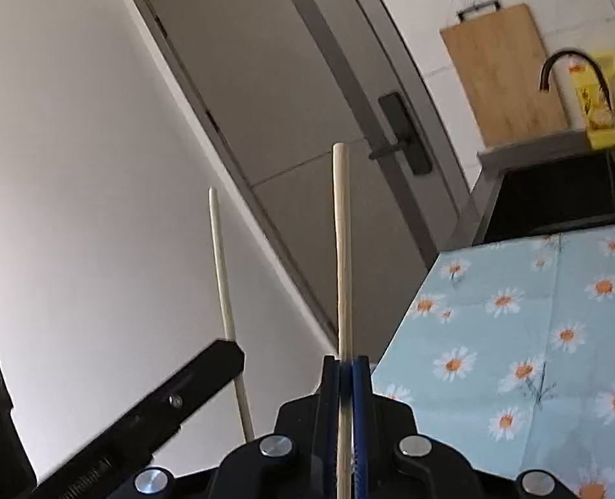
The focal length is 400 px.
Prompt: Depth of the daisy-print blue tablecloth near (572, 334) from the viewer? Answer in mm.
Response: 402 millimeters.

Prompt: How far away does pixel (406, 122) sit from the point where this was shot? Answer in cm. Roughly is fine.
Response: 116 centimeters.

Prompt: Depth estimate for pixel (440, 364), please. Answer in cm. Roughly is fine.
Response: 50 centimeters.

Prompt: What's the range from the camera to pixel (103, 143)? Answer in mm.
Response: 1329 millimeters.

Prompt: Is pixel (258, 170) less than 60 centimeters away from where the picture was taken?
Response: No.

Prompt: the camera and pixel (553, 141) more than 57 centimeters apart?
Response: Yes.

